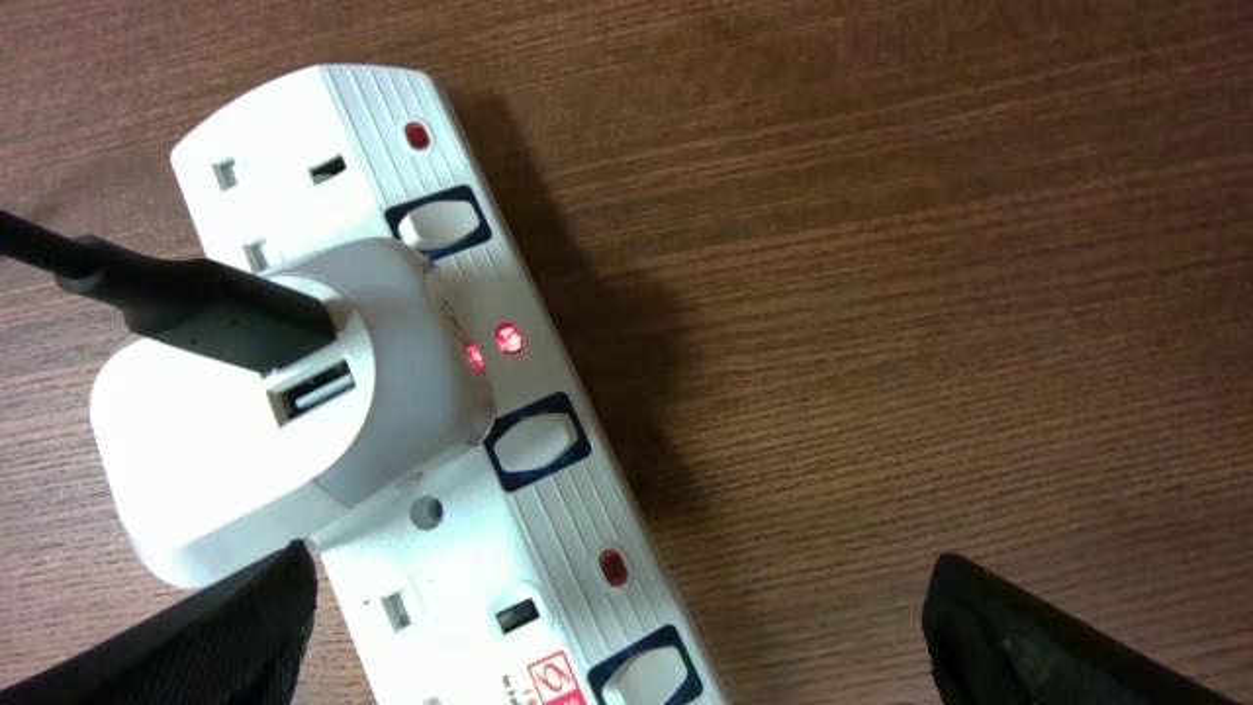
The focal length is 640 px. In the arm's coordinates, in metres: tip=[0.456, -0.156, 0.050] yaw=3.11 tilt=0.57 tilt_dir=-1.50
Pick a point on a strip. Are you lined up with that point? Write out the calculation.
Strip: pixel (570, 529)
Where the gripper would land: (633, 541)
Offset right in the image ≈ -0.013 m
Offset up in the image ≈ 0.003 m
Image right, in the arm's axes = (cos(yaw), sin(yaw)) = (cos(3.11), sin(3.11)) = (-1.000, 0.032)
Image up, in the arm's axes = (-sin(yaw), cos(yaw)) = (-0.032, -1.000)
Move = offset right × image right + offset up × image up = -0.013 × (-1.000, 0.032) + 0.003 × (-0.032, -1.000) = (0.013, -0.003) m
New position = tip + move = (0.456, -0.156) + (0.013, -0.003) = (0.469, -0.159) m
Length of the move = √(0.013² + (-0.003)²) = 0.013 m
Lined up (within 0.02 m)? 0.013 < 0.02, so yes
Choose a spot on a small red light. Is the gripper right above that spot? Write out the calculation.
Small red light: pixel (511, 339)
Where the gripper would land: (633, 541)
Offset right in the image ≈ -0.026 m
Offset up in the image ≈ 0.043 m
Image right, in the arm's axes = (cos(yaw), sin(yaw)) = (cos(3.11), sin(3.11)) = (-1.000, 0.032)
Image up, in the arm's axes = (-sin(yaw), cos(yaw)) = (-0.032, -1.000)
Move = offset right × image right + offset up × image up = -0.026 × (-1.000, 0.032) + 0.043 × (-0.032, -1.000) = (0.025, -0.044) m
New position = tip + move = (0.456, -0.156) + (0.025, -0.044) = (0.481, -0.200) m
Length of the move = √(0.025² + (-0.044)²) = 0.051 m
Lined up (within 0.02 m)? 0.051 ≥ 0.02, so no
